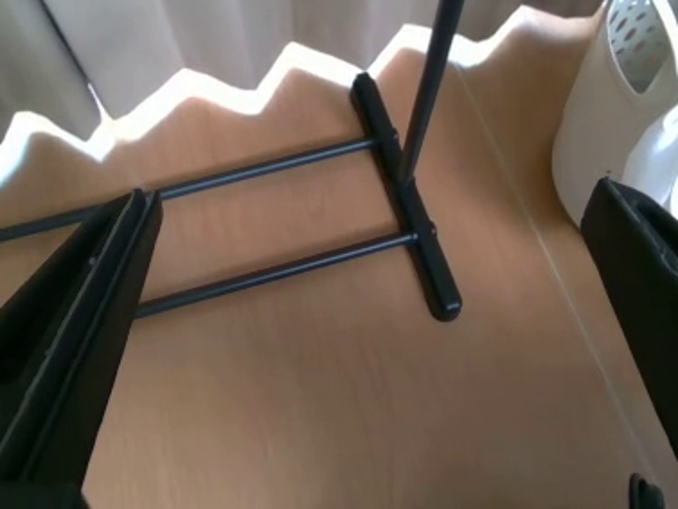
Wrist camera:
Check whether the distance from the camera to pixel (132, 90) exceeds 46 cm. Answer yes or no.
=> Yes
Does pixel (254, 139) fall at a range of less than 50 cm from the camera? Answer yes or no.
=> No
How far back from the lens is pixel (545, 99)? Tell me briefly.
=> Approximately 95.6 cm.
Camera distance of pixel (421, 371)? Tell me briefly.
=> 77.9 cm, roughly.
Looking at this photo, what's the depth of pixel (261, 178)? Answer in a sentence.
=> It's roughly 87.6 cm from the lens.
How far are pixel (254, 139) and pixel (132, 90) from each other? Tell me briefly.
=> Best guess: 19.0 cm.
is the camera less than 46 cm away from pixel (554, 263)
Answer yes or no.
=> No
